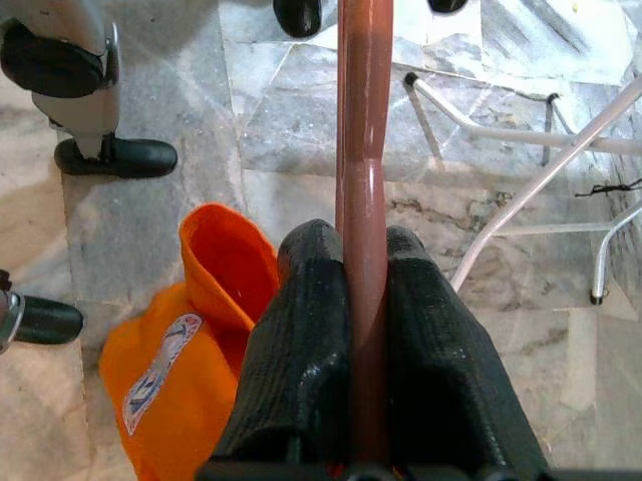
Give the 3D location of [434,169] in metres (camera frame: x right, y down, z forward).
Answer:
(0.273, -0.157, 0.967)

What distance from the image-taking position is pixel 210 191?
760mm

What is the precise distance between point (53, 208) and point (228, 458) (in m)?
0.749

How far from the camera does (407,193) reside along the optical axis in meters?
0.930

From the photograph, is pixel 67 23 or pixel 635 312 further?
pixel 635 312

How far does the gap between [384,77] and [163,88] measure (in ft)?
2.594

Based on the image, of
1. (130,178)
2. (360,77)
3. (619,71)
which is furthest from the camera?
(619,71)

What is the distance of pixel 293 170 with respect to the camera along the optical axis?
2.718 feet

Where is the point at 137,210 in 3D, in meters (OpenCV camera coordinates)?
(-0.319, -0.044, 0.709)

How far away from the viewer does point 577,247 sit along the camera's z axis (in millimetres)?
1097

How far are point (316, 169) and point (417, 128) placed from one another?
293mm

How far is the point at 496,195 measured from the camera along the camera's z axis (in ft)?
3.353

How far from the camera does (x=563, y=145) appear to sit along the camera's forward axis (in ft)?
2.338

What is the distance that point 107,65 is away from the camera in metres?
0.406

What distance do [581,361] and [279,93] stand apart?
39.23 inches

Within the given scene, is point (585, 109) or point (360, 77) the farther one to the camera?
point (585, 109)

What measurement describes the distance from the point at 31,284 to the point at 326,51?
729 millimetres

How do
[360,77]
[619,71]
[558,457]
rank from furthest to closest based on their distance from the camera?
[619,71] > [558,457] > [360,77]

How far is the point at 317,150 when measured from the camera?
857 mm

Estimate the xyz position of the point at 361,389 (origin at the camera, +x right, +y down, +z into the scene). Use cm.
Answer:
(0.7, 2.4, 6.4)

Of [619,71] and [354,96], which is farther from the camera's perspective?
[619,71]

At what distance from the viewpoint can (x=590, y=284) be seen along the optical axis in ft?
3.587

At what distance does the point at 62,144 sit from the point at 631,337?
1.429 metres
